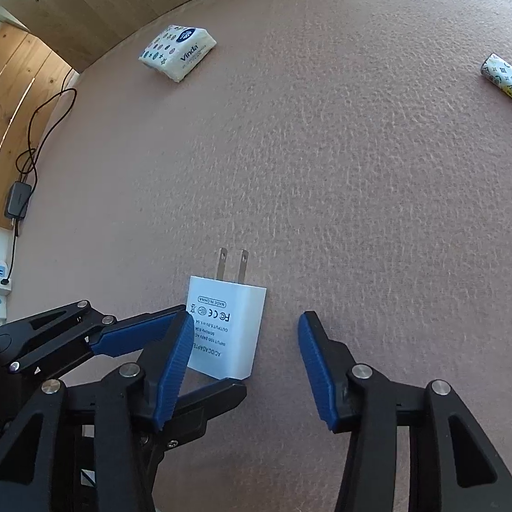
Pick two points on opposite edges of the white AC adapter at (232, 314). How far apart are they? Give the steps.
Actual span ≈ 3.7 cm
Edge pixels: (187, 308), (261, 318)
Span in pixels = √((261 − 187)² + (318 − 308)²) = 75 px
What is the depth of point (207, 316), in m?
0.13
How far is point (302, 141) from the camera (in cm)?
14.5
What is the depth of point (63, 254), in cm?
26.5
